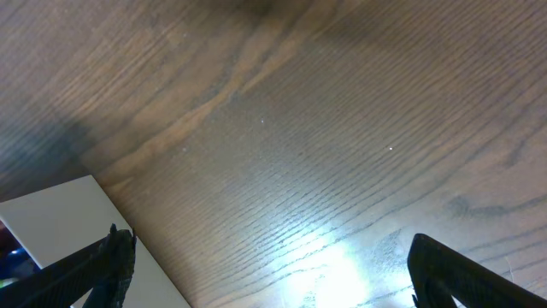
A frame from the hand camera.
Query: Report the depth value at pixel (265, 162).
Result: About 25.5 centimeters from the camera.
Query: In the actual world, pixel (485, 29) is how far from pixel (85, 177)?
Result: roughly 37.8 centimeters
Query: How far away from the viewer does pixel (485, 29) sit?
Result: Somewhere near 21.1 centimeters.
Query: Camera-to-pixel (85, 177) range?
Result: Its depth is about 27.7 centimeters.
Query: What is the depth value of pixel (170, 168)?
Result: It's 27.0 centimeters away.
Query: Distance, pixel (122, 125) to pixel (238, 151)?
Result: 11.9 centimeters or so.
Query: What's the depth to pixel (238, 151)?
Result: Pixel (238, 151) sits about 25.7 centimeters away.
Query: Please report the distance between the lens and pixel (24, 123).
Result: About 28.7 centimeters from the camera.
